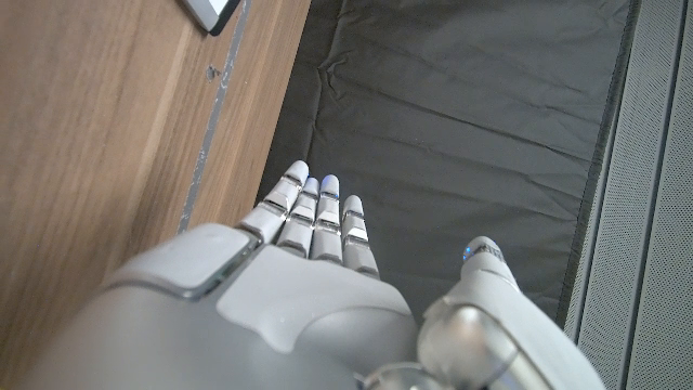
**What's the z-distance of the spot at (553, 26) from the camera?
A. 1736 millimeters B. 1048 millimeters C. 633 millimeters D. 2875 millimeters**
C. 633 millimeters

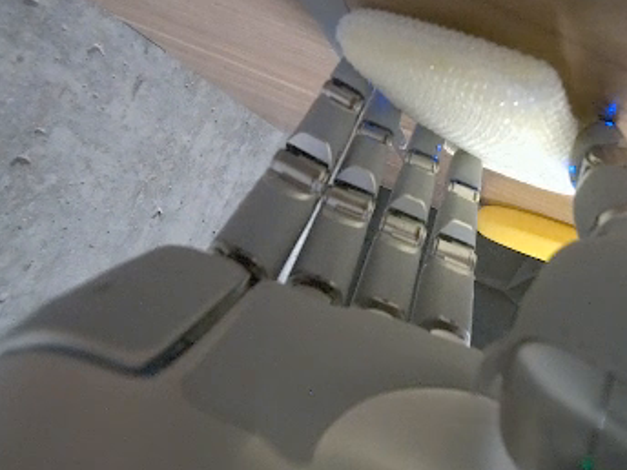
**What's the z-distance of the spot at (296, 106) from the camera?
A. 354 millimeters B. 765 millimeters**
A. 354 millimeters

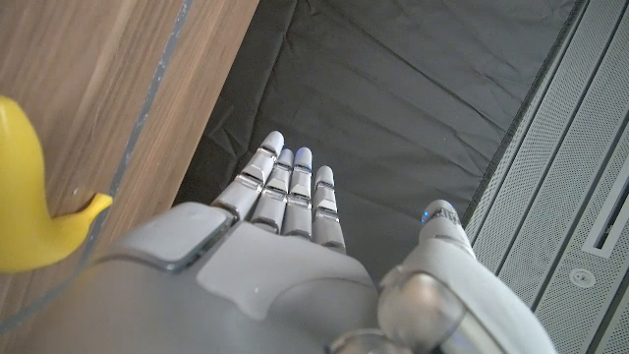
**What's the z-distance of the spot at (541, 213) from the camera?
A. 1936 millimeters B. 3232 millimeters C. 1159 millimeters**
C. 1159 millimeters

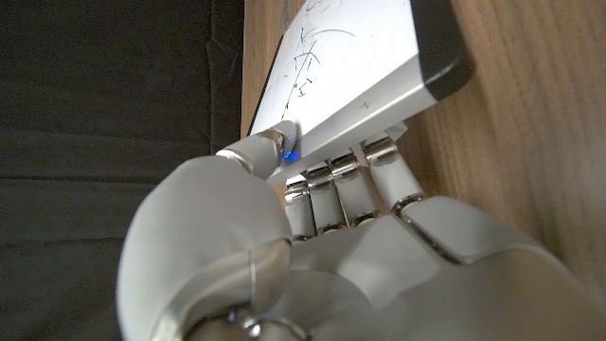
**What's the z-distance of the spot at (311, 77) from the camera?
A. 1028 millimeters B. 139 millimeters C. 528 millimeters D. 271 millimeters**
B. 139 millimeters

